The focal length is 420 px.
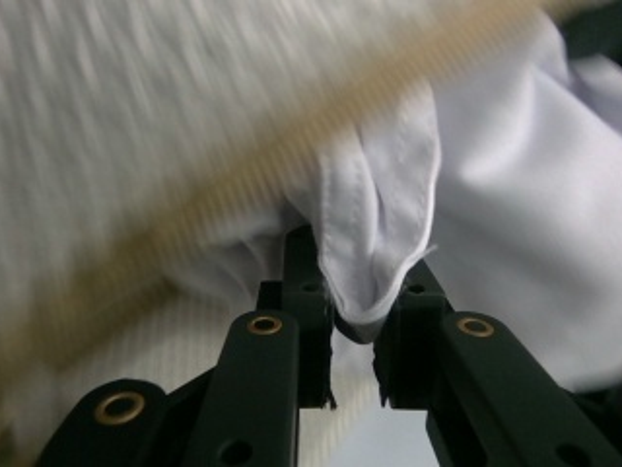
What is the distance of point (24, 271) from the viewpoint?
0.097 m

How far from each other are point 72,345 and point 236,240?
0.161ft

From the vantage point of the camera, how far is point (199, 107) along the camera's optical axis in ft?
0.352

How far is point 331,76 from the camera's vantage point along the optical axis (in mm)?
109

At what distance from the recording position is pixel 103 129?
0.114 metres

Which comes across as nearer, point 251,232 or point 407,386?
point 407,386

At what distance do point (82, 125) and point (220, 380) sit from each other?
0.094m

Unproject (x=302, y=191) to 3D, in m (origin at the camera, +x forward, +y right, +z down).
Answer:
(0.106, -0.002, -0.010)

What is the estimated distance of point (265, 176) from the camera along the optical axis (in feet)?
0.353

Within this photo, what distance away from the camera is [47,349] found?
0.328 feet

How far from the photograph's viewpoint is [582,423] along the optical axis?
52 millimetres

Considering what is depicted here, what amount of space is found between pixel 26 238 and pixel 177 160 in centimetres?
4.0

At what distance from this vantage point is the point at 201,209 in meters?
0.111

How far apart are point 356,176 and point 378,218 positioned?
11 millimetres

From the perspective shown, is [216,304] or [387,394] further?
[216,304]

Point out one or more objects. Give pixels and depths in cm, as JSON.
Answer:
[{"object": "white cloth", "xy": [372, 242], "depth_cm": 9.2}]

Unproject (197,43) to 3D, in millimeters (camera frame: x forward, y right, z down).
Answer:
(109, -30, -49)
